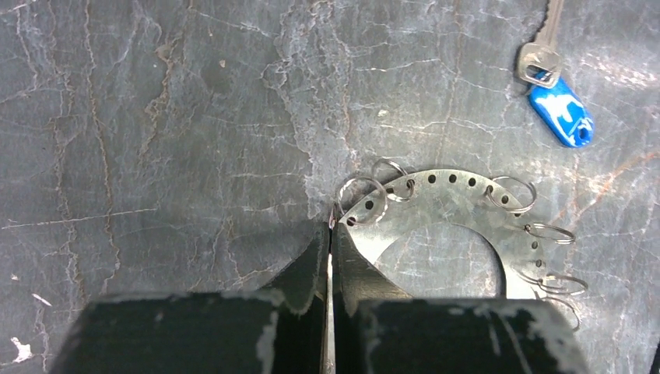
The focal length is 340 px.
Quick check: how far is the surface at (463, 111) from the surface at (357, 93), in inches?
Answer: I'd say 2.2 inches.
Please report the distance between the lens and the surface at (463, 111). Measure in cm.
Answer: Close to 16.8 centimetres.
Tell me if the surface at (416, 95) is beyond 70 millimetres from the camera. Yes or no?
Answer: Yes
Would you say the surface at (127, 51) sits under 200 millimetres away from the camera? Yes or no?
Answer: Yes
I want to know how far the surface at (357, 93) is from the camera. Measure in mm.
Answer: I'd say 155 millimetres.
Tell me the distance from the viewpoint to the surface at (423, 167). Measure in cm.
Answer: 16.7 centimetres.
